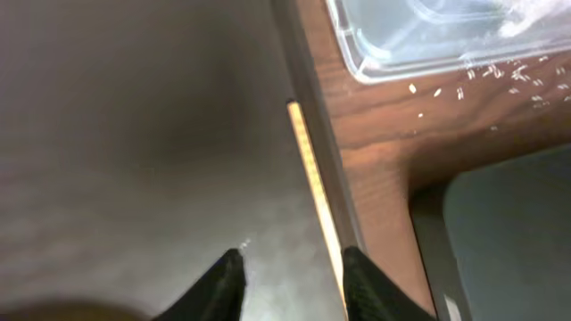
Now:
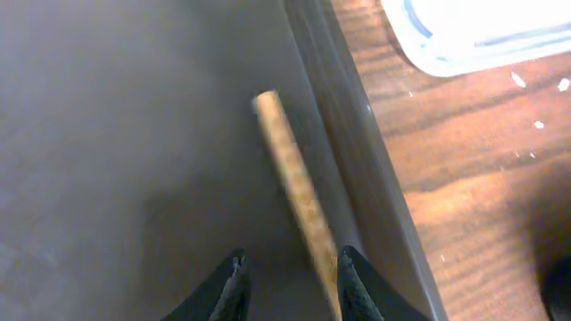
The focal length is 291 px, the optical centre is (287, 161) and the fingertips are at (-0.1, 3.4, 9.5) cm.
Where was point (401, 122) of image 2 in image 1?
[342, 110]
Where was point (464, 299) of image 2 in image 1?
[367, 207]
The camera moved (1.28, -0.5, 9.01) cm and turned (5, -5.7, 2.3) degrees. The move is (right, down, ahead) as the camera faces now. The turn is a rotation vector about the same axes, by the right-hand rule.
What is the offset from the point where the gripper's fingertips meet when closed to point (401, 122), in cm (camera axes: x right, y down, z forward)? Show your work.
In image 1: (342, 110)
Lens distortion: small
Without the rotation = (342, 110) rotated by (-5, 5.7, -2.3) degrees = (370, 132)
Disparity in x = 370 - 401 = -31 px
Pixels from centre = 370 - 287 = 83 px
Depth = (focal length · move right - pixels from centre · move ahead) / disparity = (291 · 1.28 - 83 · 9.01) / (-31) = (372.48 - 747.83) / (-31) = -375.35 / (-31) = 12.1 cm
Right of the camera = (x - centre x) · depth / focal length = (401 - 287) · 12.1 / 291 = 4.7 cm
Down from the camera = (y - centre y) · depth / focal length = (122 - 161) · 12.1 / 291 = -1.6 cm
Offset = (right, down, depth) - fingertips = (4.7, -1.6, 12.1) - (-0.1, 3.4, 9.5) = (4.8, -5.0, 2.6) cm
Between the fingers? no
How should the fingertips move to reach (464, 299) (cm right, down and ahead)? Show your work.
In image 1: (367, 207)
Lens distortion: small
Without the rotation = (367, 207) rotated by (-5, 5.7, -2.3) degrees = (403, 231)
Disparity in y = 231 - 299 = -68 px
Pixels from centre = 231 - 161 = 70 px
Depth = (focal length · move down - pixels from centre · move ahead) / disparity = (291 · (-0.5) - 70 · 9.01) / (-68) = (-145.5 - 630.7) / (-68) = -776.2 / (-68) = 11.4 cm
Right of the camera = (x - centre x) · depth / focal length = (464 - 287) · 11.4 / 291 = 6.9 cm
Down from the camera = (y - centre y) · depth / focal length = (299 - 161) · 11.4 / 291 = 5.4 cm
Offset = (right, down, depth) - fingertips = (6.9, 5.4, 11.4) - (-0.1, 3.4, 9.5) = (7.0, 2.0, 1.9) cm
Between the fingers? no
